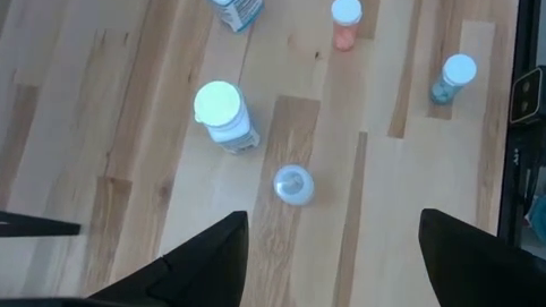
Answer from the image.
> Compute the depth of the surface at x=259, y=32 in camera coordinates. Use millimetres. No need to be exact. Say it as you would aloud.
Four hundred five millimetres
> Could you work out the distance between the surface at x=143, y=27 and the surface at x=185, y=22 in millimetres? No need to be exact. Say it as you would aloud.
Forty-eight millimetres
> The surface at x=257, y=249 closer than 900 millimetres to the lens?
Yes
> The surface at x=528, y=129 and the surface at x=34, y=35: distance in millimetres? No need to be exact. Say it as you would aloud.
Five hundred thirty-five millimetres
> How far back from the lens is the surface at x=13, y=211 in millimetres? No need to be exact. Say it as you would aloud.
Four hundred seven millimetres
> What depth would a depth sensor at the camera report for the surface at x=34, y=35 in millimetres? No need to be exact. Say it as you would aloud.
Four hundred forty-five millimetres
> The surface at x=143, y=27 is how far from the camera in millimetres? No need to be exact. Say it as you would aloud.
Four hundred twenty-six millimetres
